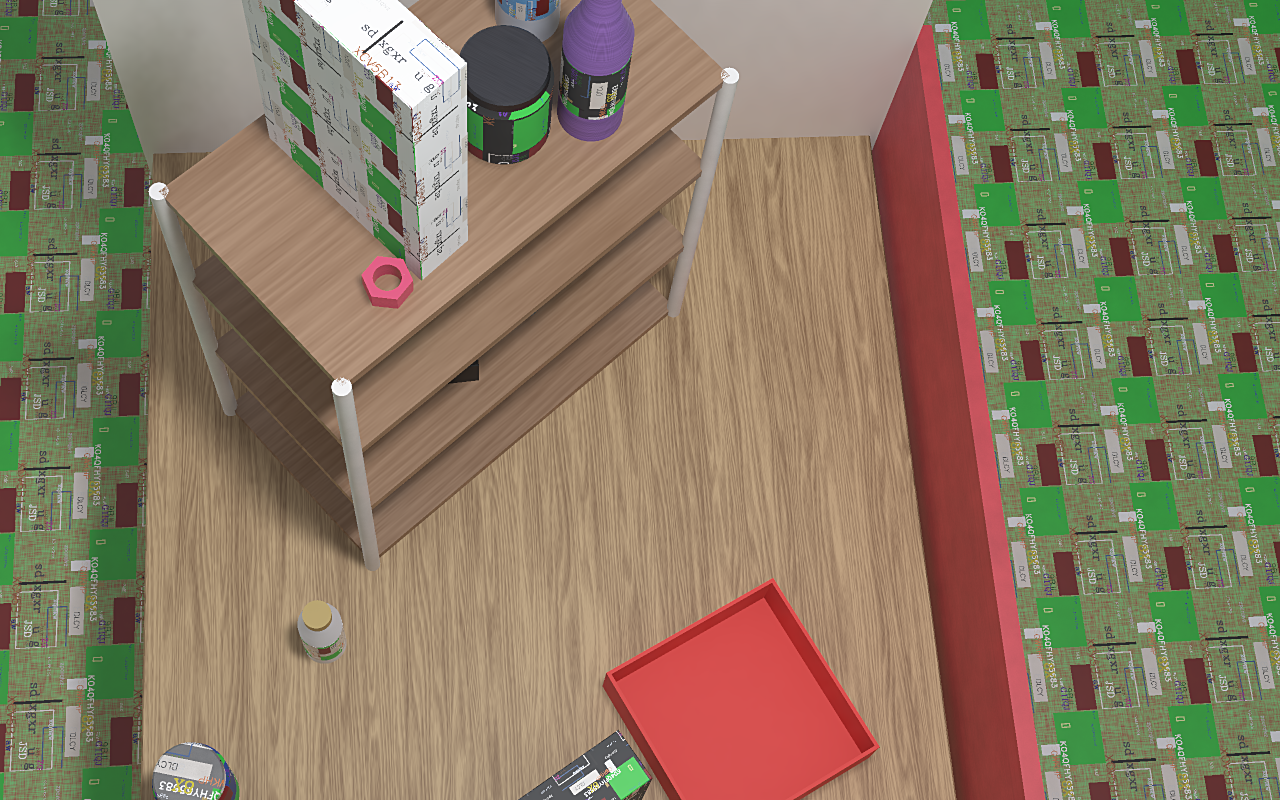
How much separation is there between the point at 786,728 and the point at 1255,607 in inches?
42.79

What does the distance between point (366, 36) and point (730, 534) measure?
92.9cm

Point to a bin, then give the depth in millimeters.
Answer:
(740, 706), 2101 millimeters

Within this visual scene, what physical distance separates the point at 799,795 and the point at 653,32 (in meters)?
0.81

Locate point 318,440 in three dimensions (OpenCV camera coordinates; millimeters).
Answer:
(-333, 42, 1977)

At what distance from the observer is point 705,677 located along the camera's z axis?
6.922 feet

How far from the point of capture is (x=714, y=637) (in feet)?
6.98

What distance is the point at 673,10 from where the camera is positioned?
2076 mm

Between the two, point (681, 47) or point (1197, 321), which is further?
point (1197, 321)

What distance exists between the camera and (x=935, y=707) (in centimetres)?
212.2

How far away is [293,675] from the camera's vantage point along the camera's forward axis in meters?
2.08

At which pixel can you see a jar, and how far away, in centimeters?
(507,94), 161.9 centimeters

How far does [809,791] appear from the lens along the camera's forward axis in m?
2.04

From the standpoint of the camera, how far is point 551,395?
220.5cm

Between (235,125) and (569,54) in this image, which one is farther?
(235,125)

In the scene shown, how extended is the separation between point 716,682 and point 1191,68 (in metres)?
1.63

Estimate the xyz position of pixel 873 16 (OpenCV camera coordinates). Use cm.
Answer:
(25.9, -42.5, 211.8)

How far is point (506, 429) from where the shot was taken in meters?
2.19

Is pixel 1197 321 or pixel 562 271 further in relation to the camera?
pixel 1197 321
